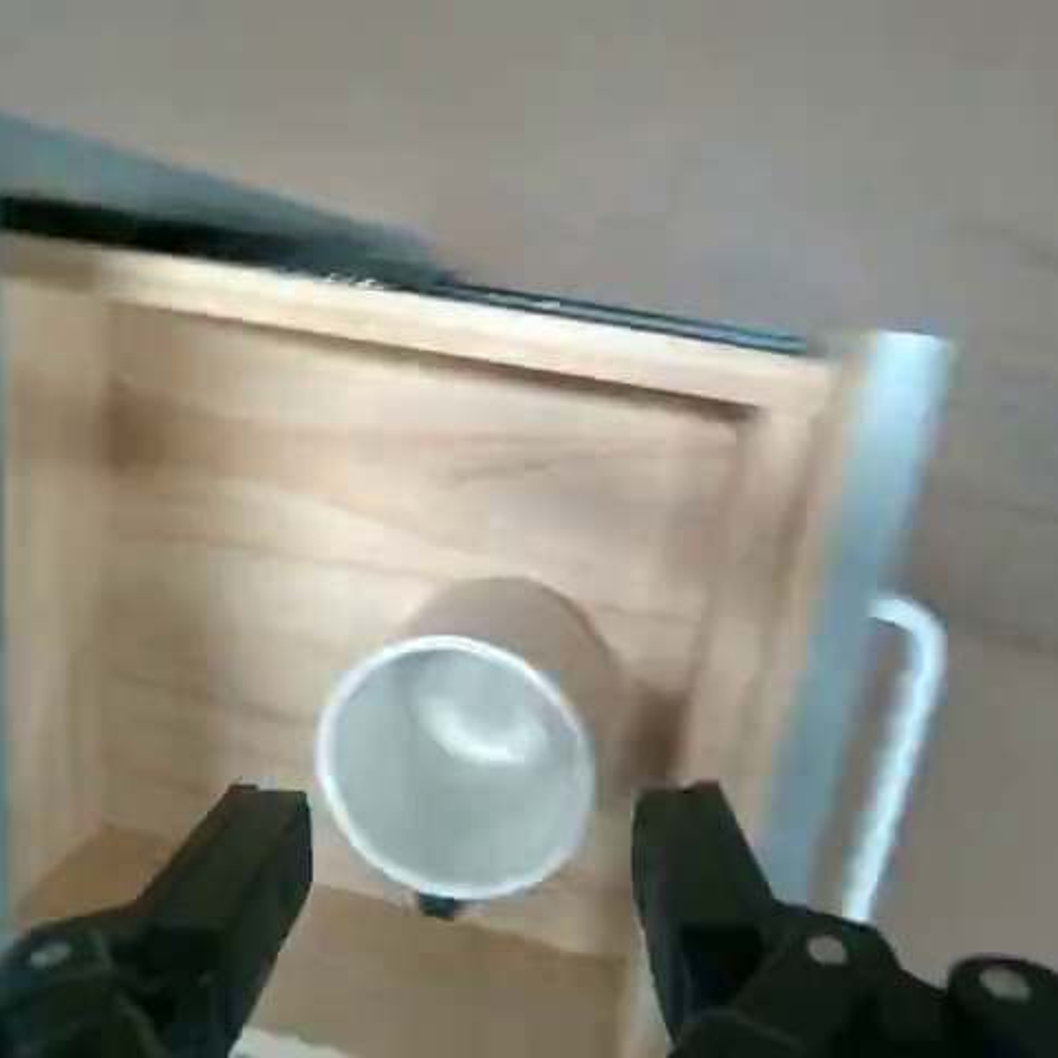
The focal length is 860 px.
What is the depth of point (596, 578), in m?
0.347
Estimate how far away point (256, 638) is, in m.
0.383
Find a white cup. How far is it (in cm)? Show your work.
Position in the image: (452, 748)
Edge pixels: (358, 849), (603, 643)
Apparent size = √((603 − 358)² + (849 − 643)²) = 320 px
Actual size ≈ 11.8 cm
Depth = focal length × actual size ÷ apparent size = 860 × 11.8 ÷ 320 = 31.7 cm
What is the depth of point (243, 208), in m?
0.311
